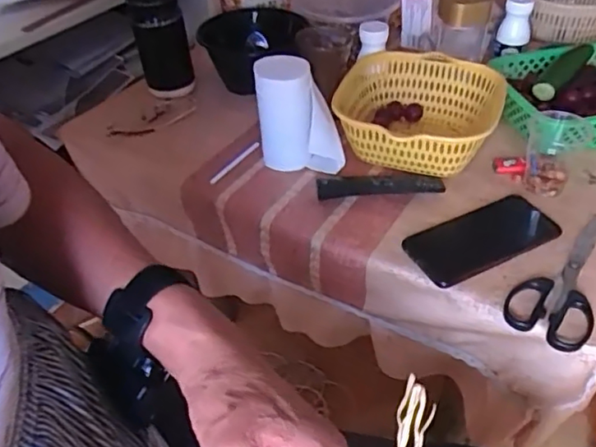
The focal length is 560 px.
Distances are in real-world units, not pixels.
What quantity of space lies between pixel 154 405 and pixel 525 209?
441 mm

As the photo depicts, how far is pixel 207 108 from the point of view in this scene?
2.675 ft

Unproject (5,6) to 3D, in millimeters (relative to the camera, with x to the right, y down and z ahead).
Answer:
(-416, -310, 823)

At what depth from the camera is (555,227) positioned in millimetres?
594

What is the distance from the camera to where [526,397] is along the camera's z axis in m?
0.56

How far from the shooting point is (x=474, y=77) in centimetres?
73.0

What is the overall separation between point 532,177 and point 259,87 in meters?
0.33

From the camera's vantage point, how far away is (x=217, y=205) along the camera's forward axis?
0.68m

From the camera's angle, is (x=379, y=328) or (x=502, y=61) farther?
(x=502, y=61)

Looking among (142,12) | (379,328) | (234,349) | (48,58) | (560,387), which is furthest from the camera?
(48,58)

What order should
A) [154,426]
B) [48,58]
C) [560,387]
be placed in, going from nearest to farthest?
[154,426] < [560,387] < [48,58]

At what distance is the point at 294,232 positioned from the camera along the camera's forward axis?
2.044 ft

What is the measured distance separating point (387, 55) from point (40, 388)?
0.61 metres

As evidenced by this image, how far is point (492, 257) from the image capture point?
1.876ft

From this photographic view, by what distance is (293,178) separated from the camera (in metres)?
0.70

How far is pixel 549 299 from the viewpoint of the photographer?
525mm

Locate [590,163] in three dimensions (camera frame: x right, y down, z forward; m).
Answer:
(0.366, -0.075, 0.684)

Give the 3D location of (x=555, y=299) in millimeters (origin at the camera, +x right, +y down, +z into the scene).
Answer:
(245, 73, 524)

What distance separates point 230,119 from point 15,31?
1.095 ft

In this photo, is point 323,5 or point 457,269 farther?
point 323,5

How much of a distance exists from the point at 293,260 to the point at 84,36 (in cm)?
67.6

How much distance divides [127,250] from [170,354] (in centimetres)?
8.2

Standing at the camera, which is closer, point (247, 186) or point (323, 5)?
point (247, 186)
